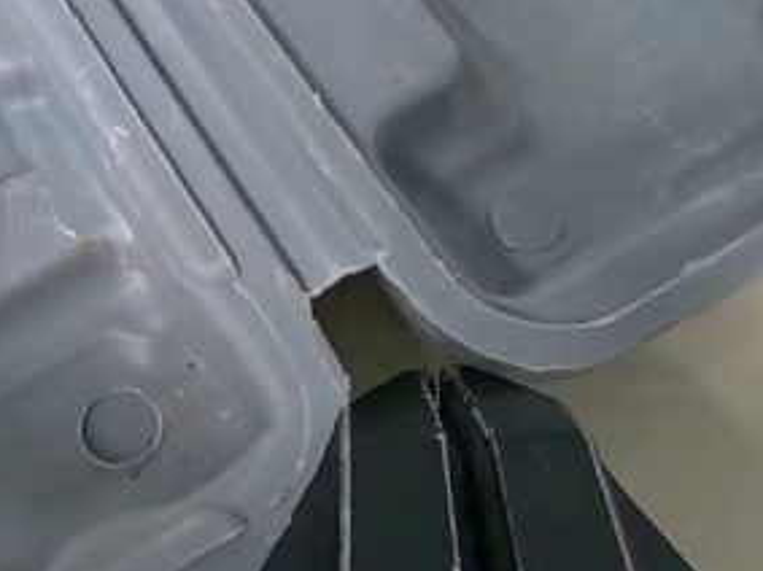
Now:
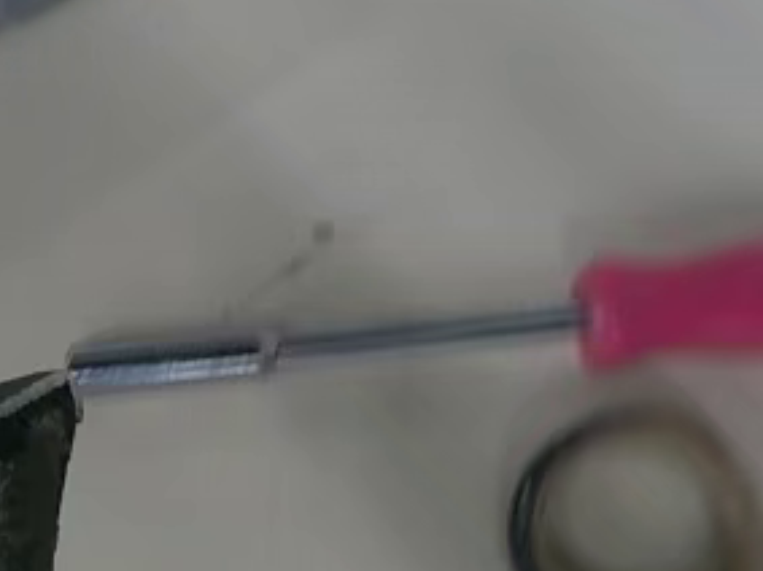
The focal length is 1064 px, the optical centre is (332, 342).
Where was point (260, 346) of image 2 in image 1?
out of view
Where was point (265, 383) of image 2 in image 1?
out of view
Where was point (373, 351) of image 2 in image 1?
out of view
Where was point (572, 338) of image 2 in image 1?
out of view
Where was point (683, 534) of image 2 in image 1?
out of view
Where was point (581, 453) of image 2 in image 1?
out of view
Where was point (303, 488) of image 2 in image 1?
out of view
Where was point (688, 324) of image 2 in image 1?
out of view
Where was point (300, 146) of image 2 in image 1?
out of view
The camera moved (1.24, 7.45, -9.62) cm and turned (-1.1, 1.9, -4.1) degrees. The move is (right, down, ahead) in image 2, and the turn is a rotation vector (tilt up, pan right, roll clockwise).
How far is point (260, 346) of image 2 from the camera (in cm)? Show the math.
Same point in image 1: out of view, so can't triangulate
Depth by eye ~ 17.9 cm
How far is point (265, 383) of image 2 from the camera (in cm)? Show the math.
Same point in image 1: out of view, so can't triangulate
Depth by eye ~ 17.8 cm
